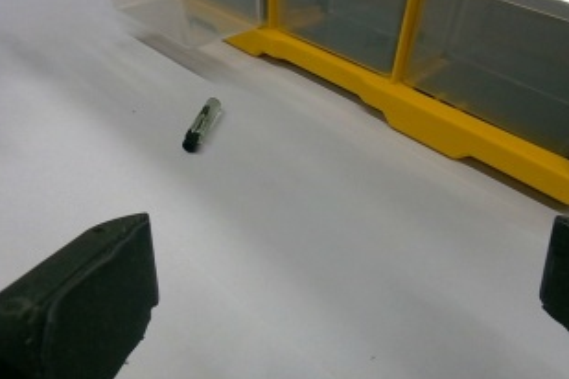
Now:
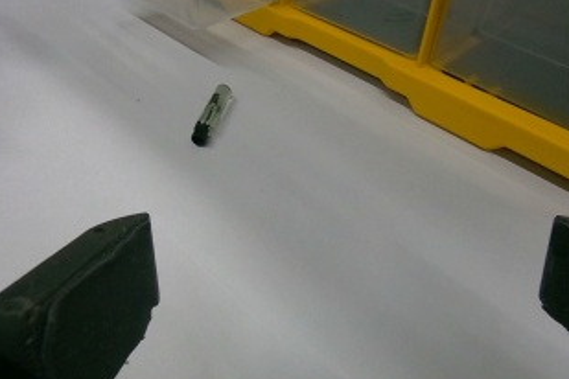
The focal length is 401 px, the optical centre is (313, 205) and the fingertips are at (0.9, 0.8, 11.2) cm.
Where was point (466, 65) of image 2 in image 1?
[436, 83]
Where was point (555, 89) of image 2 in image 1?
[512, 104]
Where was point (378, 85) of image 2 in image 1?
[356, 101]
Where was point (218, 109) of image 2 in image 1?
[208, 119]
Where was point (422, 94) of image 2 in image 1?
[396, 109]
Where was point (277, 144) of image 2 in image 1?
[262, 152]
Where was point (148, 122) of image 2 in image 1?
[142, 131]
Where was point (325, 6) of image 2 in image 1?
[308, 30]
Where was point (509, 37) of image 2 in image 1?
[475, 60]
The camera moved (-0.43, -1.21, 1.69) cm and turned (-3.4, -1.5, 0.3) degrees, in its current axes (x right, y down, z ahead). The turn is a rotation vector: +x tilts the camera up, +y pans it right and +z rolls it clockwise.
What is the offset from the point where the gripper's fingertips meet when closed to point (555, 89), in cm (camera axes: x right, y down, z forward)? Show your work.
Same point in image 1: (512, 104)
Lens distortion: small
With the camera's turn undone = (512, 104) rotated by (3.4, 1.5, -0.3) degrees = (528, 76)
Parallax in x = 528 - 555 = -27 px
Pixels from centre = 528 - 313 = 215 px
Depth = (focal length * move right - pixels from centre * move ahead) / parallax = (401 * (-0.43) - 215 * 1.69) / (-27) = (-172.43 - 363.35) / (-27) = -535.78 / (-27) = 19.8 cm
Right of the camera: about 12.1 cm
Down from the camera: about -5.8 cm
From the fingertips = (right, down, depth) - fingertips = (12.1, -5.8, 19.8) - (0.9, 0.8, 11.2) = (11.2, -6.6, 8.6) cm
Between the fingers? no
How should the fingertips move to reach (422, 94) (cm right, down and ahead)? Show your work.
Same point in image 1: (396, 109)
Lens distortion: small
With the camera's turn undone = (396, 109) rotated by (3.4, 1.5, -0.3) degrees = (408, 82)
Parallax in x = 408 - 422 = -14 px
Pixels from centre = 408 - 313 = 95 px
Depth = (focal length * move right - pixels from centre * move ahead) / parallax = (401 * (-0.43) - 95 * 1.69) / (-14) = (-172.43 - 160.55) / (-14) = -332.98 / (-14) = 23.8 cm
Right of the camera = (x - centre x) * depth / focal length = (422 - 313) * 23.8 / 401 = 6.5 cm
Down from the camera = (y - centre y) * depth / focal length = (94 - 205) * 23.8 / 401 = -6.6 cm
From the fingertips = (right, down, depth) - fingertips = (6.5, -6.6, 23.8) - (0.9, 0.8, 11.2) = (5.6, -7.4, 12.6) cm
Between the fingers? no
